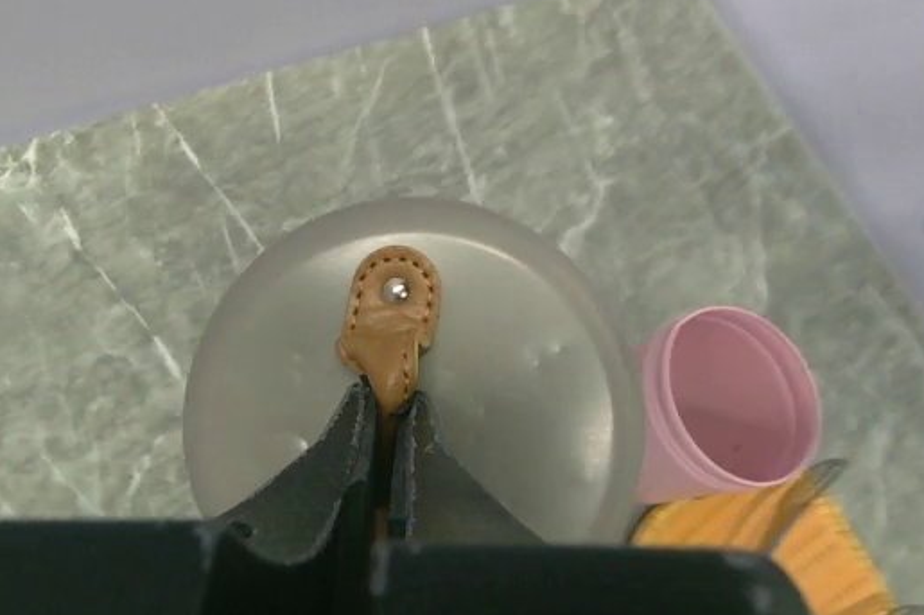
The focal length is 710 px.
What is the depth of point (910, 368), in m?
0.655
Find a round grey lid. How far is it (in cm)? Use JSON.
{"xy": [528, 377], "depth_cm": 15.1}
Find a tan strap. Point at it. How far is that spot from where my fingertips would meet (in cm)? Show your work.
Where the fingertips would meet: at (396, 403), depth ≈ 14.9 cm
Tan strap: at (397, 289), depth ≈ 14.9 cm
Ahead = object depth − fingertip depth = 14.9 − 14.9 = 0.0 cm
Right of the fingertips ≈ 0.0 cm
Down from the fingertips ≈ -2.4 cm
Distance = √(ahead² + right² + down²) = √(0.0² + 0.0² + (-2.4)²) = 2.4 cm
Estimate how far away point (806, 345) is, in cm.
62.6
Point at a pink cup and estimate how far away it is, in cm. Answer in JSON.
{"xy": [732, 404], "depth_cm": 47.0}
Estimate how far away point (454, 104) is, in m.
0.598
